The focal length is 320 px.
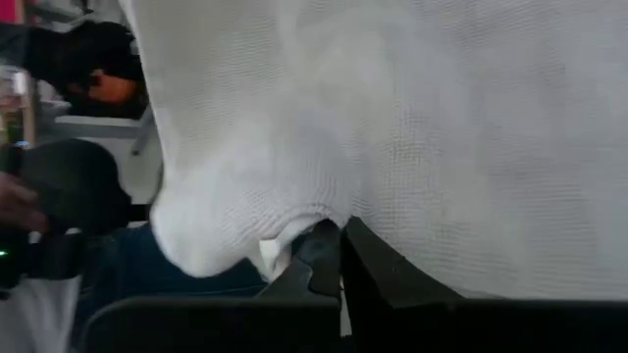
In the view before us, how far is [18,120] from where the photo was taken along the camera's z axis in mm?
1757

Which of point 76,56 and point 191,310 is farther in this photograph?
point 76,56

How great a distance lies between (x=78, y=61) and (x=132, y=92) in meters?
2.304

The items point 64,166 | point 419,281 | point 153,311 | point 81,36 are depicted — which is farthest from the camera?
point 64,166

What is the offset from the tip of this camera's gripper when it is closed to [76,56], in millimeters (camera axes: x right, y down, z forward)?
(-293, -161, 271)

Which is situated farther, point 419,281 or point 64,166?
point 64,166

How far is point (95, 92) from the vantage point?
7.382 feet

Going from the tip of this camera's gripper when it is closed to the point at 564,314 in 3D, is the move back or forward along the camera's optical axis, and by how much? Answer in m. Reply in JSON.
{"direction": "back", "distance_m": 0.073}

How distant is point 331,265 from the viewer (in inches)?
2.76

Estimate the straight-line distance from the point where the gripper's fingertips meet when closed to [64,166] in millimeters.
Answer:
834

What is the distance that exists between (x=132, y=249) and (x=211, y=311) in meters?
0.591

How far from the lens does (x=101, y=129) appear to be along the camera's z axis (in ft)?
7.977

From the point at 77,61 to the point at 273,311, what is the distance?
0.472 m

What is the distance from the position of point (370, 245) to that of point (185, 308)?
0.180ft

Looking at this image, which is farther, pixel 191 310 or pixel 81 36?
pixel 81 36

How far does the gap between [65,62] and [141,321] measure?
464 mm

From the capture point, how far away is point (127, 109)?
2453mm

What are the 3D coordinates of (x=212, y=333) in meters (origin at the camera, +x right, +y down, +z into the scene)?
(-0.011, 0.018, 0.036)

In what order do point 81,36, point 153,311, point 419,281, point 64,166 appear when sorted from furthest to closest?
point 64,166 > point 81,36 > point 419,281 > point 153,311

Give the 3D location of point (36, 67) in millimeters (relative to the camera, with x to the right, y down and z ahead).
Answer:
(-317, -125, 366)

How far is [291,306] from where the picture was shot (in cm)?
3.5

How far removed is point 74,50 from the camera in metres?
0.376

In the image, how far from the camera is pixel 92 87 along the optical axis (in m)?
2.217

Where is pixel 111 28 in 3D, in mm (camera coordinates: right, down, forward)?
(-252, -185, 399)

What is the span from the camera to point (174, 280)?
0.519 meters
